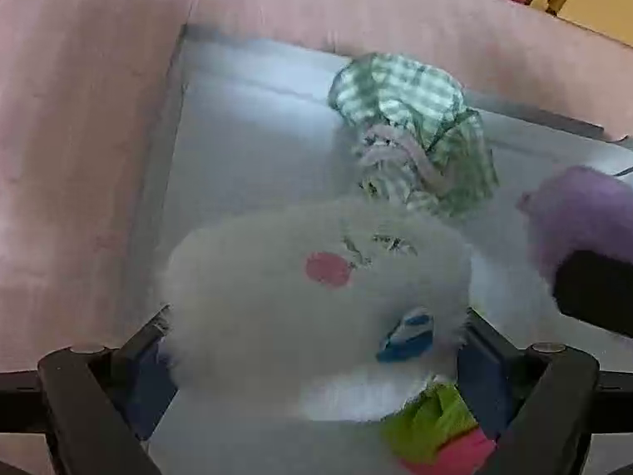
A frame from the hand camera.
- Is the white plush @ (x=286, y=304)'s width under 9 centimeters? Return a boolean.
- True
